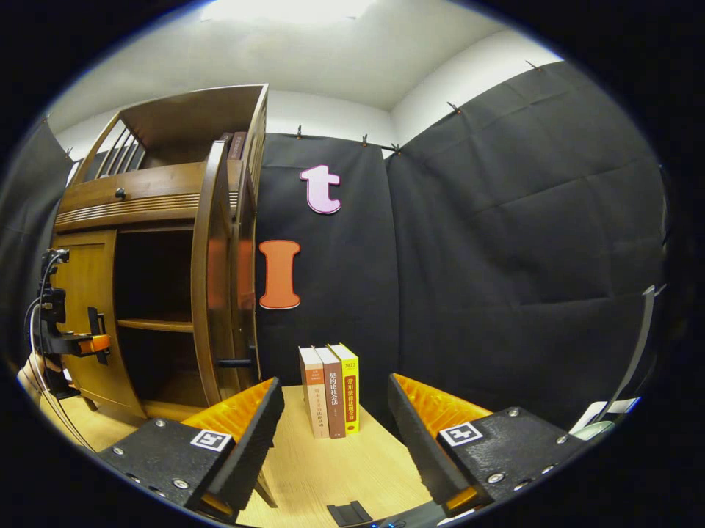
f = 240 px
Query: nearer the camera? the spot at (299, 92) or the black cloth wall seen at (520, 243)
Don't guess: give not visible if it isn't shown.
Result: black cloth wall seen at (520, 243)
Query: Estimate, in the real 3D scene, the distance from the spot at (413, 323) to the spot at (358, 447). In cm, please. Roughly is fine. Number only.
Result: 70
Query: Compute the depth of the cabinet seen at (153, 190) in camera coordinates. In cm, please. Roughly is fine. Number only. Don't guess: give not visible if it isn't shown.
Result: 35
